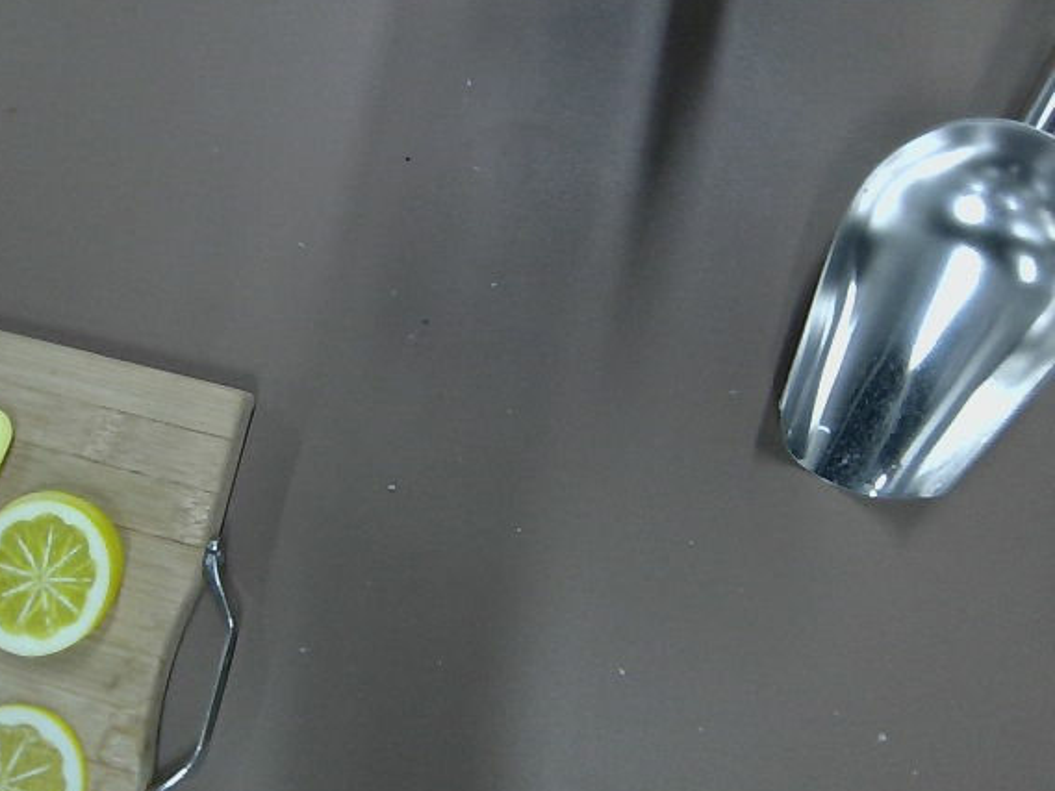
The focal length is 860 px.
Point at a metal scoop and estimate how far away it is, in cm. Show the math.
Position in the image: (926, 351)
Opposite edges: (880, 496), (1002, 118)
Size in pixels = √((1002 − 880)² + (496 − 118)²) = 397 px
Real size ≈ 14.8 cm
Depth = focal length × real size ÷ size in pixels = 860 × 14.8 ÷ 397 = 32.1 cm
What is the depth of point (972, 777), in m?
0.329
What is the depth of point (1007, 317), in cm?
32.3
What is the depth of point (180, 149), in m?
0.383
